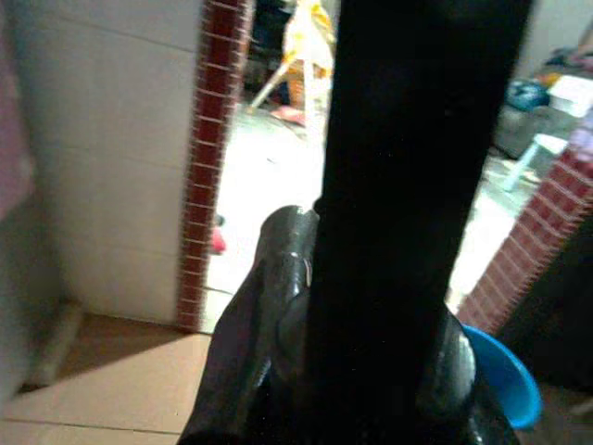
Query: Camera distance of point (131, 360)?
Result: It's about 0.929 meters away.
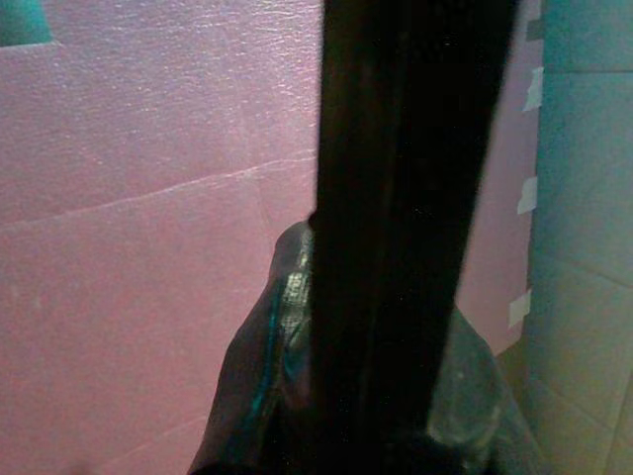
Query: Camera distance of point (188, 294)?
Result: It's about 0.277 meters away.
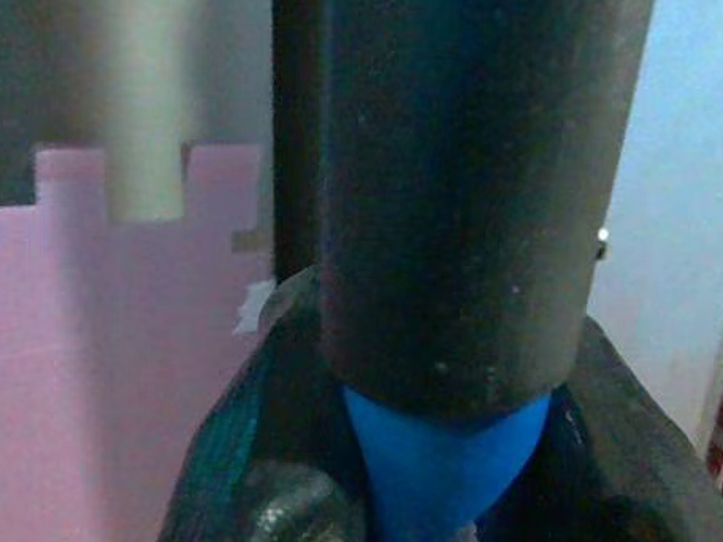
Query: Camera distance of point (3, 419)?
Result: It's about 0.371 meters away.
